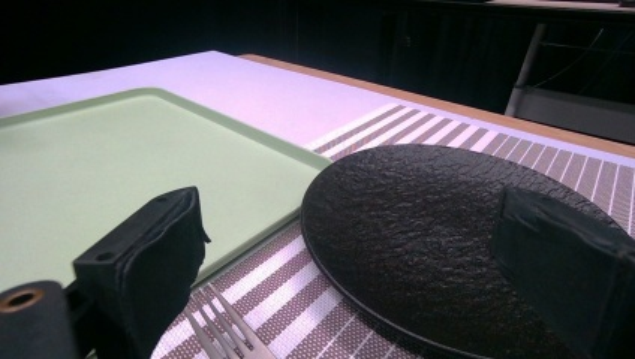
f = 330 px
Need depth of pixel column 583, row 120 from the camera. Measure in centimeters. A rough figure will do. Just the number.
130
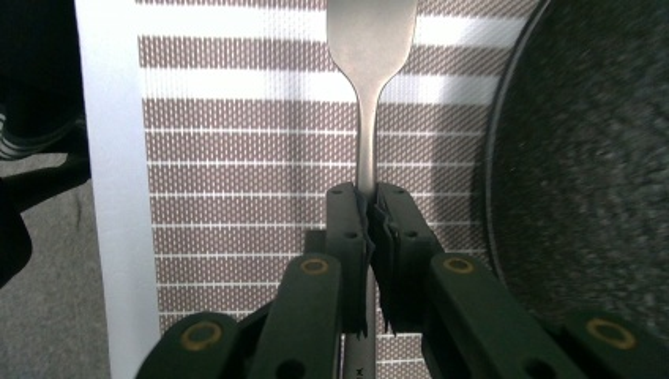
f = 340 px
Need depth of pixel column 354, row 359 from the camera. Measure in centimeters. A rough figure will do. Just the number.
9
